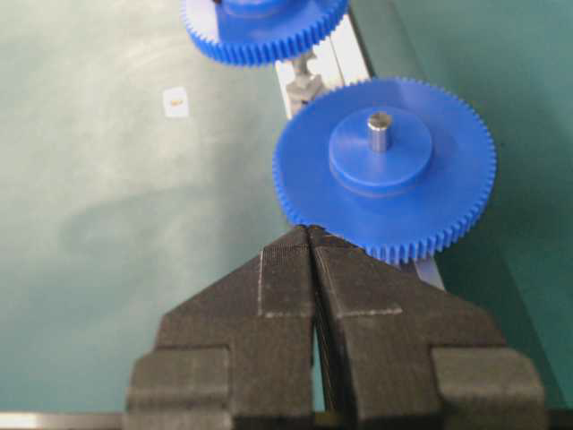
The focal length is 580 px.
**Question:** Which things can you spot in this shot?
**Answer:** Blue gears, metal pin, metal base, dark gripper fingers, small white square, green surface

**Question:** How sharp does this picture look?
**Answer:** Slightly soft and blurry

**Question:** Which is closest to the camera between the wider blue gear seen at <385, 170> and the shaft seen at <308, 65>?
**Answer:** the wider blue gear

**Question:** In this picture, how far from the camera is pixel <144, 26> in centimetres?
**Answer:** 48.9 centimetres

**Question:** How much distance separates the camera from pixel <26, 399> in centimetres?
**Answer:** 32.6 centimetres

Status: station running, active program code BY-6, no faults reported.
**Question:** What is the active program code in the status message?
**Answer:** The active program code is BY-6.

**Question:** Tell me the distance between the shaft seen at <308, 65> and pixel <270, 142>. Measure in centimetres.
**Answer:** 6.2 centimetres

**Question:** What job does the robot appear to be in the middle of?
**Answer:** It seems to be assembling or taking apart a set of gears on a metal base.

